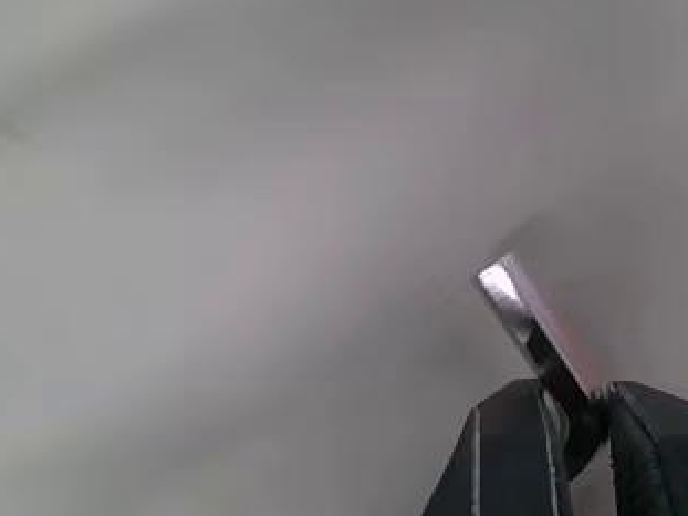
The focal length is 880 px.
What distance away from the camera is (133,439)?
3.97 inches

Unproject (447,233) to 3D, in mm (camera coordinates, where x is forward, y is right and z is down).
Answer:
(103, 13, -3)

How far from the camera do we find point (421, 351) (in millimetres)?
100

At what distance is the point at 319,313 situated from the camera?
10.3cm

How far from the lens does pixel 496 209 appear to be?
10.3 centimetres

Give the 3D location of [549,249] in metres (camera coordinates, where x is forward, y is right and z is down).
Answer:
(0.101, 0.024, -0.001)

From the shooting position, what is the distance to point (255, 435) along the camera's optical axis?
0.100m

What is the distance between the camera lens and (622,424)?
0.269 ft

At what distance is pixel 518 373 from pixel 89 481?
0.050 meters

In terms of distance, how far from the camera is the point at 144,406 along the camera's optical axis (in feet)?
0.334

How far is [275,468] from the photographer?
0.324 feet

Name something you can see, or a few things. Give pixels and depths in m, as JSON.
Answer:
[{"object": "loose hex key", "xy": [538, 322], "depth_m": 0.098}]
